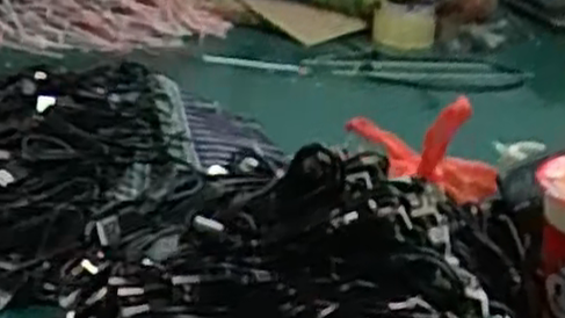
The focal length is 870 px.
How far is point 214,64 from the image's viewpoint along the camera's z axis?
123.9 centimetres

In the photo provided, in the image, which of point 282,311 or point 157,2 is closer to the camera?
point 282,311

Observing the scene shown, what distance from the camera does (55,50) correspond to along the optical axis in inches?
46.88

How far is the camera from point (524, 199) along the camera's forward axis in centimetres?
60.4

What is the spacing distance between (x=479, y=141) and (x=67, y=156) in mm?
537

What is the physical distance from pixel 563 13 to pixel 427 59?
397mm

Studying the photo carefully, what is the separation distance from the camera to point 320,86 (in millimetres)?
1208

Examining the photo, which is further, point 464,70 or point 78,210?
point 464,70

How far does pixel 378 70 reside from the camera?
3.951 feet

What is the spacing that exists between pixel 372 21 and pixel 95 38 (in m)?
0.45

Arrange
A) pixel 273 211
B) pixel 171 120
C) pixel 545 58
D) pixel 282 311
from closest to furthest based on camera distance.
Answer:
pixel 282 311 < pixel 273 211 < pixel 171 120 < pixel 545 58

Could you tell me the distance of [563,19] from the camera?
149.7 cm

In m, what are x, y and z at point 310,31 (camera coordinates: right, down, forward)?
(0.045, -0.205, 1.407)

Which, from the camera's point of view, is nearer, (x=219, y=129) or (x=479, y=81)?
(x=219, y=129)

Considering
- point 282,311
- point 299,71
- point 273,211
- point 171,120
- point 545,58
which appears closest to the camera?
point 282,311

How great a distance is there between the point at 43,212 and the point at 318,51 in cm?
71.3

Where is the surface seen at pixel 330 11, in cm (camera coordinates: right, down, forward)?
(7.8, -24.2, 142.8)

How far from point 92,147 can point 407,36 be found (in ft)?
2.62

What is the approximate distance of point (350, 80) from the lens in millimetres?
1206

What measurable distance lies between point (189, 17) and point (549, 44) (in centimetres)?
56.3

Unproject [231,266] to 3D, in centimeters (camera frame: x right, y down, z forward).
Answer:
(-2.3, 4.9, 39.6)

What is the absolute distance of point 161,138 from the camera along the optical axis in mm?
757

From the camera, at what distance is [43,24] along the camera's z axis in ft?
3.87
